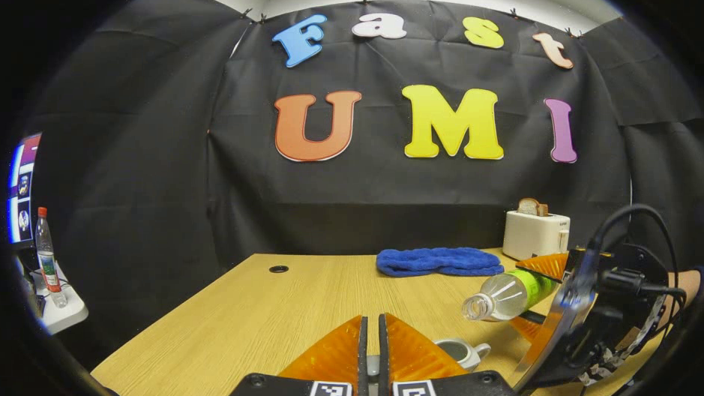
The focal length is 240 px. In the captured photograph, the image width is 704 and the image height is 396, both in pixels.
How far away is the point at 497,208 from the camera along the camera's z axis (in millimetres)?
663

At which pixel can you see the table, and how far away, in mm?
[251, 318], 327 mm

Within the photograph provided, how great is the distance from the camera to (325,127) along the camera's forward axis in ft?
2.488

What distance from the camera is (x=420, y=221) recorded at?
698mm

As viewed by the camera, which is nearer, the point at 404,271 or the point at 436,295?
the point at 436,295

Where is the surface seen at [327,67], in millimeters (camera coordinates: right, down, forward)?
(-102, -561, 777)

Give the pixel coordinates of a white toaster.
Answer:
(535, 234)

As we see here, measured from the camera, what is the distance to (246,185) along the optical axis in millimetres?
757

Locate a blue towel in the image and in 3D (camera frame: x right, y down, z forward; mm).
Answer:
[438, 261], at (213, 175, 541)

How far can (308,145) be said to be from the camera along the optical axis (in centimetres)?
75.5

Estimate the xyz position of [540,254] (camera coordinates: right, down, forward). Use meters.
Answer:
(0.479, 0.153, 0.454)

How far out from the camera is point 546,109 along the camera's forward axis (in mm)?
623

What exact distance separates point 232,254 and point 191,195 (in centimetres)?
27.8

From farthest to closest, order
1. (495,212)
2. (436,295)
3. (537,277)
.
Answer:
(495,212) → (436,295) → (537,277)

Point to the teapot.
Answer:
(462, 352)

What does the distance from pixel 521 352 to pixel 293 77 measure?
1.058 m

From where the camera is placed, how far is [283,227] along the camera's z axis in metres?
0.750

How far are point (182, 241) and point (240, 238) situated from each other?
0.212m

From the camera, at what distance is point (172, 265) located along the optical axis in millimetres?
572

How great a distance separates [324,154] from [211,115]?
19.42 inches

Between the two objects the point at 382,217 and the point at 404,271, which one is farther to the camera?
the point at 382,217
